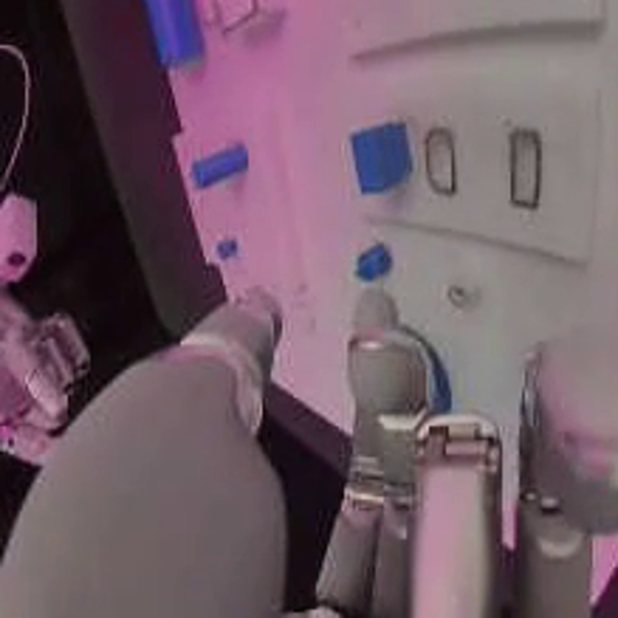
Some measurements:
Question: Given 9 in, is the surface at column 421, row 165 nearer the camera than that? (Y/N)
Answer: Y

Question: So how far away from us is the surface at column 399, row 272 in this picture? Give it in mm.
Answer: about 193 mm

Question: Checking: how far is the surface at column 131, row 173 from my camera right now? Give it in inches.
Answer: about 17.3 in

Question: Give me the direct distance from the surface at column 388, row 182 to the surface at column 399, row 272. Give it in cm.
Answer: about 5.0 cm

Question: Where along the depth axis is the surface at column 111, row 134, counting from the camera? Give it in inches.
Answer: about 17.6 in

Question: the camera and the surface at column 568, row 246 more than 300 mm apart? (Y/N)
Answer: N

